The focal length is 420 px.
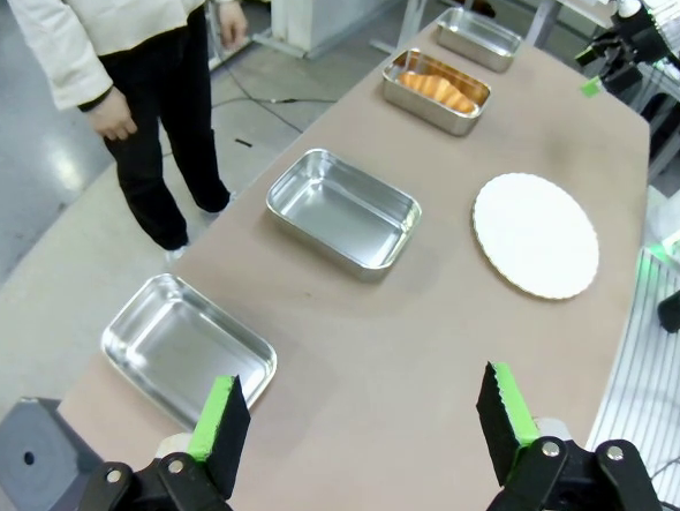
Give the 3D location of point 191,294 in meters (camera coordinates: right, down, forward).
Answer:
(-0.172, 0.045, 0.465)

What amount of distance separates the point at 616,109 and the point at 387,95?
61.2 cm

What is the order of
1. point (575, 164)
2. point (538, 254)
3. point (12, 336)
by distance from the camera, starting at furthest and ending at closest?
1. point (12, 336)
2. point (575, 164)
3. point (538, 254)

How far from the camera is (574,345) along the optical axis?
0.523 m

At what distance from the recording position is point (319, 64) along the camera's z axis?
2.156 metres

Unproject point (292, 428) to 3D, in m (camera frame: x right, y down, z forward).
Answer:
(-0.054, 0.196, 0.444)

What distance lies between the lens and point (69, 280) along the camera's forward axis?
1457 millimetres

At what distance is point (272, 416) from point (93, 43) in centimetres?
73.6

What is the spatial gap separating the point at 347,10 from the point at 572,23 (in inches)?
78.07

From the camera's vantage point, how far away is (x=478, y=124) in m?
0.718

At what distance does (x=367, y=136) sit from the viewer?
670 millimetres

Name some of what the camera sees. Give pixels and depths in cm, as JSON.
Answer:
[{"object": "plate", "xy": [535, 234], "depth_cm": 59.9}, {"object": "container", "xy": [438, 92], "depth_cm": 71.7}, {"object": "table", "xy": [424, 369], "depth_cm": 49.3}]

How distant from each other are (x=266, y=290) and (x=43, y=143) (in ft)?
6.735

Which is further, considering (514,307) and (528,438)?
(514,307)

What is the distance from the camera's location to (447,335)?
0.517 metres

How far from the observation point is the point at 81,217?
159.8 centimetres

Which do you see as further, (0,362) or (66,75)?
(0,362)

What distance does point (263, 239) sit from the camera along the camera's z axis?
55.8cm
